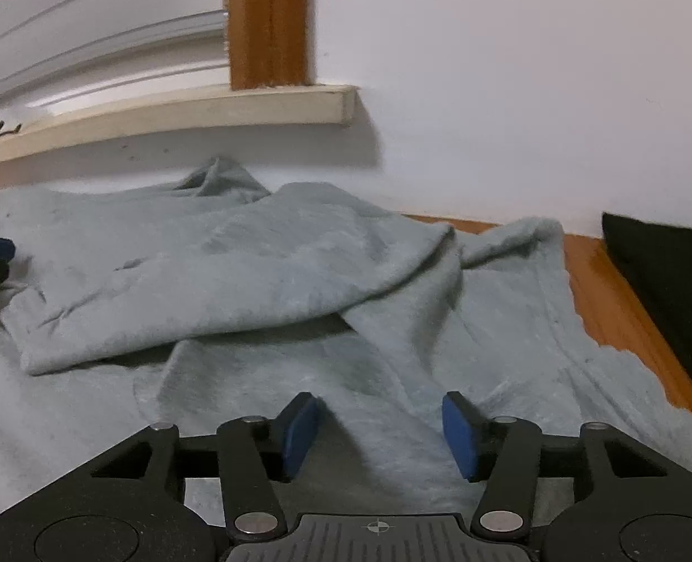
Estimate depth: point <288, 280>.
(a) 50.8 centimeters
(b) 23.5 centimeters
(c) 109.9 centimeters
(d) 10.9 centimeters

b

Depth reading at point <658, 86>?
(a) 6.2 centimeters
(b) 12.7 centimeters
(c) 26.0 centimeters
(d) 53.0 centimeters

c

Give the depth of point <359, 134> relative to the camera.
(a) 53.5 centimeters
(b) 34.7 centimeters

b

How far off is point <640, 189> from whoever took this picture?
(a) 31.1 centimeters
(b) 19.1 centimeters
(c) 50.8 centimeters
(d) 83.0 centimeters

a

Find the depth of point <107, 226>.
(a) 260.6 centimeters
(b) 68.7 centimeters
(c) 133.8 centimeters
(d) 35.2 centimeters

d

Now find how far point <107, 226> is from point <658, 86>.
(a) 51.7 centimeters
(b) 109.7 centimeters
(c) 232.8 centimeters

a

